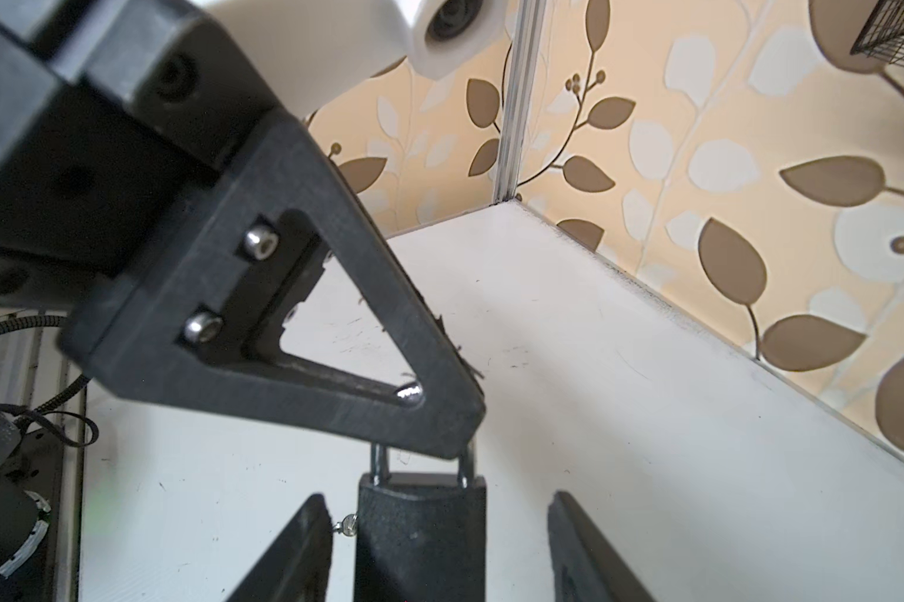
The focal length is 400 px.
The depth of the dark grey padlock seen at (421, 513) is nine centimetres.
